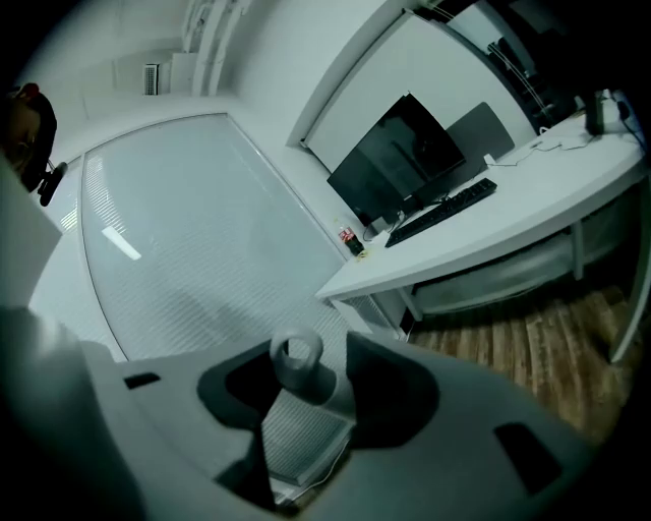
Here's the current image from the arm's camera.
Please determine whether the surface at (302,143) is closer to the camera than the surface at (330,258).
no
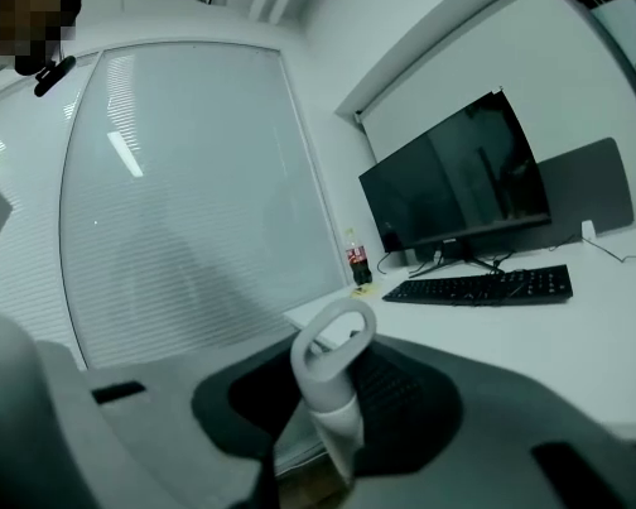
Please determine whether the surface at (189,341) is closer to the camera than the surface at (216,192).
yes
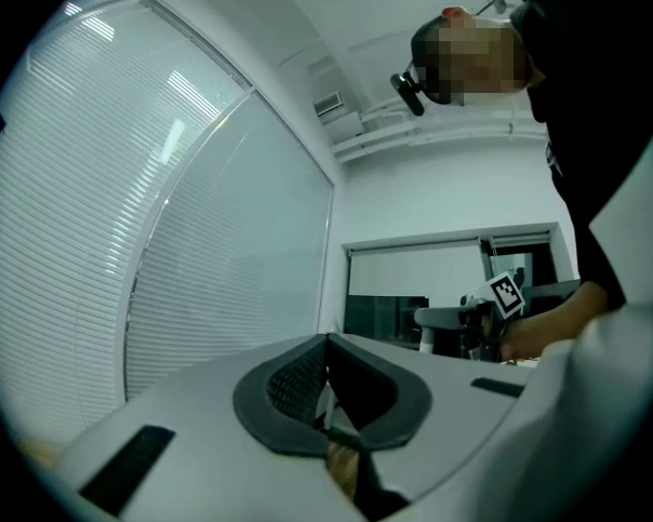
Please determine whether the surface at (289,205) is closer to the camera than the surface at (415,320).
no
